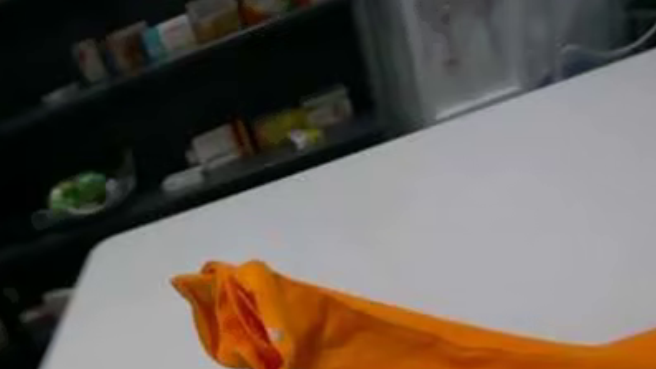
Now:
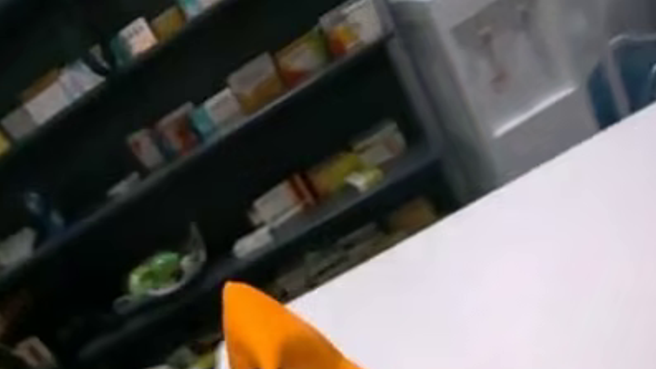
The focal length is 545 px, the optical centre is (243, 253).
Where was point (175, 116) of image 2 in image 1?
[126, 33]
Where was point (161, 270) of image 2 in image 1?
[84, 189]
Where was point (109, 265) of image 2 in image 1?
[33, 175]
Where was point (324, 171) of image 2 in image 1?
[268, 122]
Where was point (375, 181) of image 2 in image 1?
[316, 141]
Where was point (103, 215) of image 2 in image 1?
[33, 120]
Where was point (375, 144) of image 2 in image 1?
[323, 106]
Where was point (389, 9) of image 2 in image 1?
out of view
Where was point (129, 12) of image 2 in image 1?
out of view
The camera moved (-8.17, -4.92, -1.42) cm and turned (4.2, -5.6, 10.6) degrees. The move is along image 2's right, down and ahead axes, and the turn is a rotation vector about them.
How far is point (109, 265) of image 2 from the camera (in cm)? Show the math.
Same point in image 1: (33, 175)
Lens distortion: small
Without the rotation = (33, 175) rotated by (-4.2, 5.6, -10.6) degrees = (86, 251)
Disparity in x = 86 - 109 = -23 px
Pixels from centre = 86 - 243 = -157 px
Depth = (focal length · move right - pixels from centre · move ahead) / disparity = (545 · (-8.17) - (-157) · (-1.42)) / (-23) = (-4452.65 - 222.94) / (-23) = -4675.59 / (-23) = 203.3 cm
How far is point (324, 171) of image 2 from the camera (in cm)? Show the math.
Same point in image 1: (268, 122)
Lens distortion: small
Without the rotation = (268, 122) rotated by (-4.2, 5.6, -10.6) degrees = (300, 155)
Disparity in x = 300 - 324 = -24 px
Pixels from centre = 300 - 243 = 57 px
Depth = (focal length · move right - pixels from centre · move ahead) / disparity = (545 · (-8.17) - 57 · (-1.42)) / (-24) = (-4452.65 - (-80.94)) / (-24) = -4371.71 / (-24) = 182.2 cm
